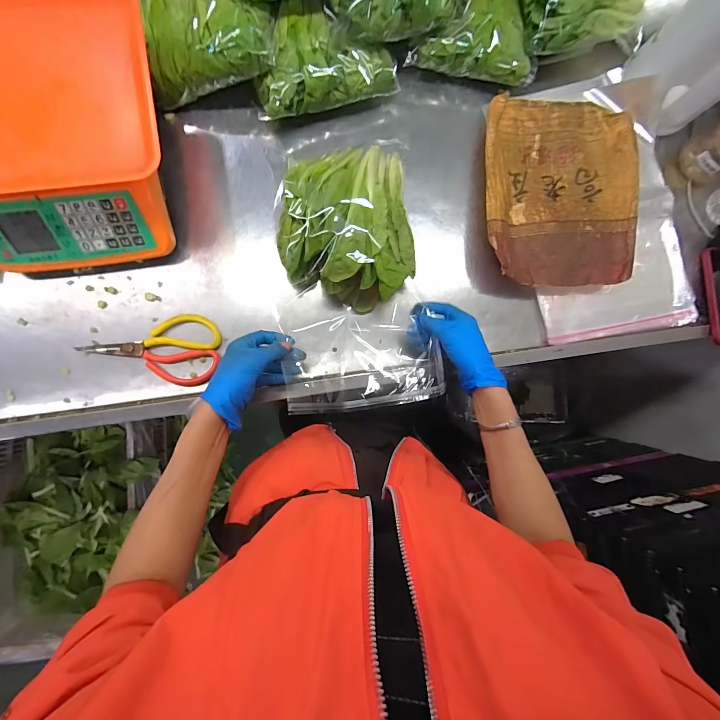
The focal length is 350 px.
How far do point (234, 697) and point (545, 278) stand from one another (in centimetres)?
55.7

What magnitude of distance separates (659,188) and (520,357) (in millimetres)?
372

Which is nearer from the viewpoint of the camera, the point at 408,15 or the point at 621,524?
the point at 408,15

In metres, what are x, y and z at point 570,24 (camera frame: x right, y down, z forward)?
(0.298, -0.475, 0.493)

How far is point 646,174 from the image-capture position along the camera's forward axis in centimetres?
58.9

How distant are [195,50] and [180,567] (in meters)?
0.62

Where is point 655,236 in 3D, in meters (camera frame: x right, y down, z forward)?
(0.481, -0.200, 0.565)

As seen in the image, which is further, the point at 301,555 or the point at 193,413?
the point at 193,413

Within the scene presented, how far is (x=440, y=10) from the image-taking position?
46.9cm

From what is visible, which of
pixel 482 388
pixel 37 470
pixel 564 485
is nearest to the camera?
pixel 482 388

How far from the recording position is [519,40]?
51.0 cm

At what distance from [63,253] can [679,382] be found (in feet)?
3.85

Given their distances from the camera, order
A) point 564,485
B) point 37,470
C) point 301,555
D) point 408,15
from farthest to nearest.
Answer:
point 37,470 > point 564,485 > point 408,15 > point 301,555

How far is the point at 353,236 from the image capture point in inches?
17.35

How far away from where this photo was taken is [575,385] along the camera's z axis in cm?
95.5

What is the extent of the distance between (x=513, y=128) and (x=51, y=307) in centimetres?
73.6

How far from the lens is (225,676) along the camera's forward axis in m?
0.17

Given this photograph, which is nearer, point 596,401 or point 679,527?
point 679,527

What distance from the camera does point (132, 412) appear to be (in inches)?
18.21

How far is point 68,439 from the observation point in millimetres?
1046

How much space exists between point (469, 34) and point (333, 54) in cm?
20.1

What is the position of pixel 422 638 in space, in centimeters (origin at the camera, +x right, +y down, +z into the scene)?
(3.4, 15.2, 19.0)

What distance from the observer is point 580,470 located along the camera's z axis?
31.72 inches
